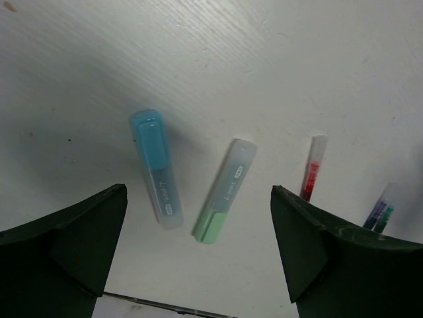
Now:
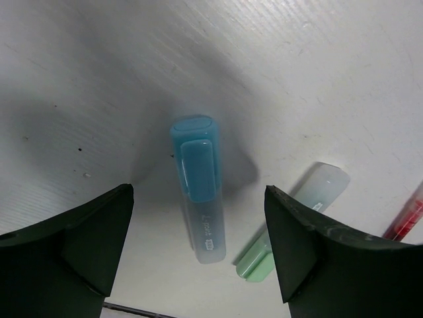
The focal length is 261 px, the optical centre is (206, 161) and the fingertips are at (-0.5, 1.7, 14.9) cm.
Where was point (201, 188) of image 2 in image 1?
[155, 157]
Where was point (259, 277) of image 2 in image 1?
[211, 238]
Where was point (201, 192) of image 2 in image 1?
[156, 161]
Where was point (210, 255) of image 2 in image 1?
[171, 220]
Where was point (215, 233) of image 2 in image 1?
[172, 198]
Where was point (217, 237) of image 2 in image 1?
[173, 202]
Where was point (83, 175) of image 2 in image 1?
[71, 161]
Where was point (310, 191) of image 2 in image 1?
[233, 160]
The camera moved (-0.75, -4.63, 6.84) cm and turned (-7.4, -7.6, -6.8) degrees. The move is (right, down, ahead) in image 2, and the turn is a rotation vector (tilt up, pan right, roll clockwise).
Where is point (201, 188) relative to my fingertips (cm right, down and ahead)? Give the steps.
Match in image 1: (155, 157)
Lens distortion: small
With the camera's turn undone = (155, 157) rotated by (7.4, 7.6, 6.8) degrees = (193, 119)
Disparity in y = 119 - 188 = -69 px
Pixels from centre = 119 - 161 = -42 px
Depth = (focal length · move down - pixels from centre · move ahead) / disparity = (261 · (-4.63) - (-42) · 6.84) / (-69) = (-1208.43 - (-287.28)) / (-69) = -921.15 / (-69) = 13.3 cm
Right of the camera = (x - centre x) · depth / focal length = (201 - 206) · 13.3 / 261 = -0.3 cm
Down from the camera = (y - centre y) · depth / focal length = (188 - 161) · 13.3 / 261 = 1.4 cm
Offset = (right, down, depth) - fingertips = (-0.3, 1.4, 13.3) - (-0.5, 1.7, 14.9) = (0.2, -0.3, -1.6) cm
Would the fingertips close on that exact spot? maybe
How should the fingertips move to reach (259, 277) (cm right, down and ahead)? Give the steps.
Match in image 1: (211, 238)
Lens distortion: small
With the camera's turn undone = (211, 238) rotated by (7.4, 7.6, 6.8) degrees = (238, 205)
Disparity in y = 205 - 277 = -72 px
Pixels from centre = 205 - 161 = 44 px
Depth = (focal length · move down - pixels from centre · move ahead) / disparity = (261 · (-4.63) - 44 · 6.84) / (-72) = (-1208.43 - 300.96) / (-72) = -1509.39 / (-72) = 21.0 cm
Right of the camera = (x - centre x) · depth / focal length = (259 - 206) · 21.0 / 261 = 4.3 cm
Down from the camera = (y - centre y) · depth / focal length = (277 - 161) · 21.0 / 261 = 9.3 cm
Offset = (right, down, depth) - fingertips = (4.3, 9.3, 21.0) - (-0.5, 1.7, 14.9) = (4.8, 7.6, 6.1) cm
Would the fingertips close on that exact spot? no
